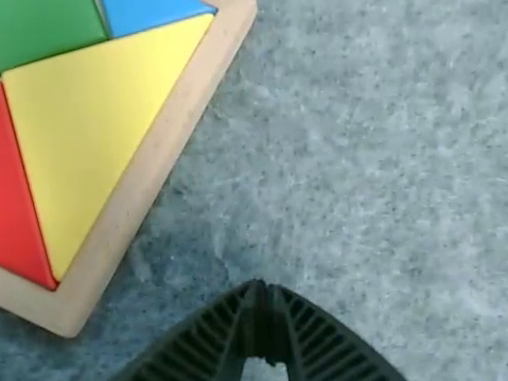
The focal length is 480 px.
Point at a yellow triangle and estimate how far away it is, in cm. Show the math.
Pixel: (86, 105)
Endpoints: (5, 72), (136, 148)
Span in pixels = √((136 - 5)² + (148 - 72)²) = 151 px
True span ≈ 4.7 cm
Distance = focal length × true span / span in pixels = 480 × 4.7 / 151 = 14.9 cm
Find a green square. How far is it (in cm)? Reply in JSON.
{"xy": [38, 12], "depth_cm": 15.1}
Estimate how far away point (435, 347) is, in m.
0.140
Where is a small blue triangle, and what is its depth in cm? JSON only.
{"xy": [138, 4], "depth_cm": 15.4}
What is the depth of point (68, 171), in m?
0.140
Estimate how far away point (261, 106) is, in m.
0.157
